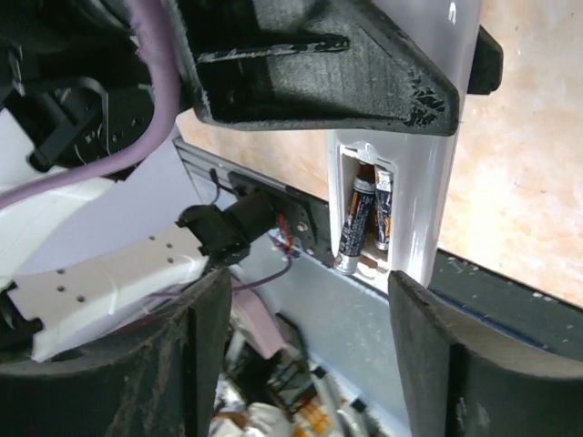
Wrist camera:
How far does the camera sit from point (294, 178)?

around 508 millimeters

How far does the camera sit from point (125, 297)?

around 425 millimeters

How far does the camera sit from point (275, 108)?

around 131 millimeters

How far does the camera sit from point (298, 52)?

around 112 millimeters

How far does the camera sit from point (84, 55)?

around 207 millimeters

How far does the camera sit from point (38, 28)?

around 171 millimeters

